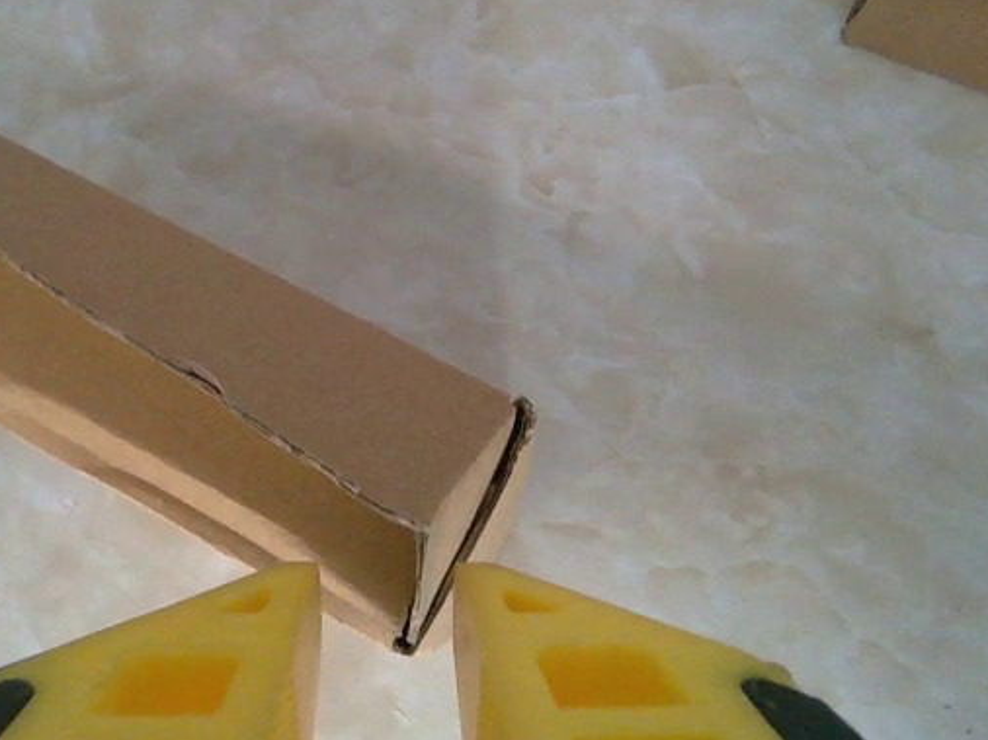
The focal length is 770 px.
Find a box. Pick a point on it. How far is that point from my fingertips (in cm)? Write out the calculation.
Where the fingertips would meet: pixel (388, 601), depth: about 9.3 cm
Box: pixel (155, 405), depth: about 15.8 cm
Forward = object depth - fingertip depth = 15.8 - 9.3 = 6.5 cm
Right of the fingertips: about -4.7 cm
Down from the fingertips: about -1.6 cm
Total distance = sqrt(forward^2 + right^2 + down^2) = sqrt(6.5^2 + (-4.7)^2 + (-1.6)^2) = 8.2 cm
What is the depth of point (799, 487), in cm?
27.4
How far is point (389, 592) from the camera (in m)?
0.148
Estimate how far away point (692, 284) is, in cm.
30.7
